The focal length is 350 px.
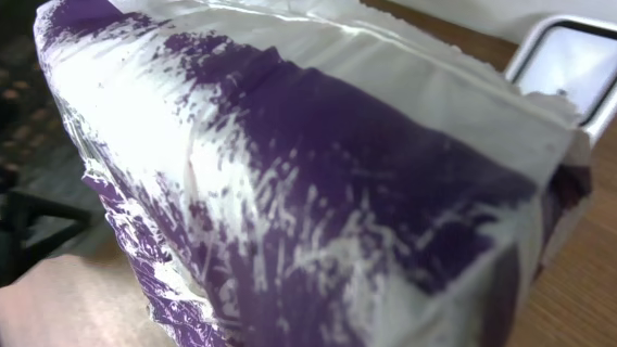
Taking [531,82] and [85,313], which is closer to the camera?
[531,82]

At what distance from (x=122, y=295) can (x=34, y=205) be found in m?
0.25

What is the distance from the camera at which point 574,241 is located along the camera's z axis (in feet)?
1.01

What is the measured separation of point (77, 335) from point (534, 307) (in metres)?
0.54

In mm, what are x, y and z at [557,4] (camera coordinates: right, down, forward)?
(251, -170, 345)

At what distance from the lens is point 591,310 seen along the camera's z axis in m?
0.28

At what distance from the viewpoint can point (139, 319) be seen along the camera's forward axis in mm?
441

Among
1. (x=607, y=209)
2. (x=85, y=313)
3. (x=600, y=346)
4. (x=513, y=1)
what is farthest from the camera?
(x=85, y=313)

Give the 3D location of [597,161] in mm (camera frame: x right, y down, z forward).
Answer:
(278, -12, 327)

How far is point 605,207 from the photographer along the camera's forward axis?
309 millimetres

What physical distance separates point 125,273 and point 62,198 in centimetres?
12.7

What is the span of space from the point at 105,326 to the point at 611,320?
0.54 meters

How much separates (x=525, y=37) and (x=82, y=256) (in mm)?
660

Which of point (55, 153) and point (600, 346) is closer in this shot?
point (600, 346)

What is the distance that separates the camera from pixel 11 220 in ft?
0.81

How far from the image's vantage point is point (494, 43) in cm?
42.3

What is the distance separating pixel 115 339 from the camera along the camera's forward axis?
44.1 centimetres

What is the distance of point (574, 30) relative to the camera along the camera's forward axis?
0.30 m

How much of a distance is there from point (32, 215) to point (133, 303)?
0.790ft

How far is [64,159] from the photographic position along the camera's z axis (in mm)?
407

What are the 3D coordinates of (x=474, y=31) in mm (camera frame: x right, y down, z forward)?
(211, -180, 441)

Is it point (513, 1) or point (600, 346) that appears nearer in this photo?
point (600, 346)

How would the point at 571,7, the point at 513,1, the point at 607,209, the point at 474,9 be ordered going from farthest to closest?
the point at 474,9, the point at 513,1, the point at 571,7, the point at 607,209
